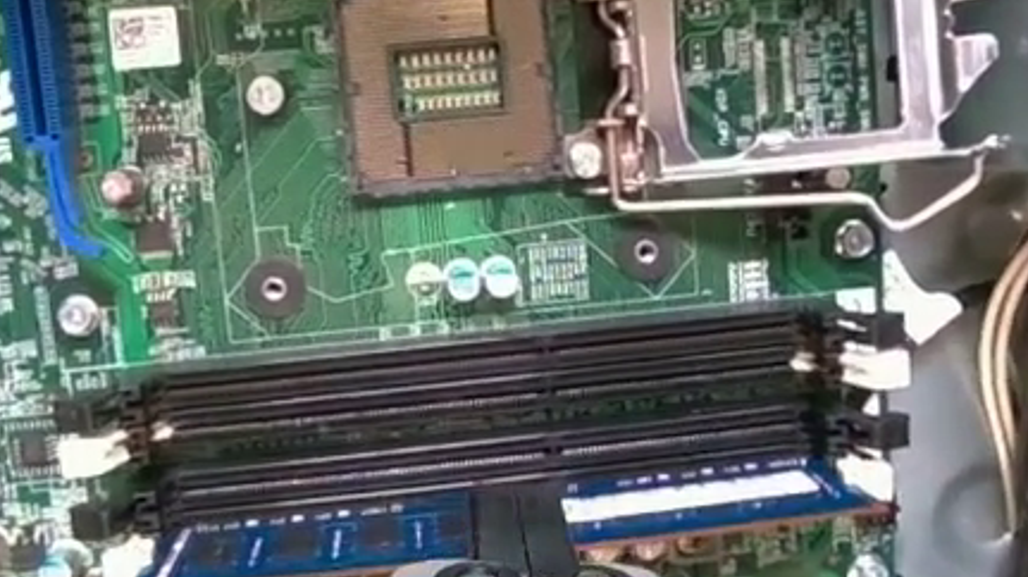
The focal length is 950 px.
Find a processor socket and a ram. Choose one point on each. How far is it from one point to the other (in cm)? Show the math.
Processor socket: pixel (447, 82), depth: about 18.5 cm
Ram: pixel (327, 537), depth: about 17.6 cm
Gap in the image plane: about 8.9 cm
Depth gap = 18.5 - 17.6 = 0.9 cm
Total distance = sqrt(gap in the image plane^2 + depth gap^2) = sqrt(8.9^2 + 0.9^2) = 8.9 cm
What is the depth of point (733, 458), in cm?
19.2
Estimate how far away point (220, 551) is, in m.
0.175
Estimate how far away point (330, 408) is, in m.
0.186
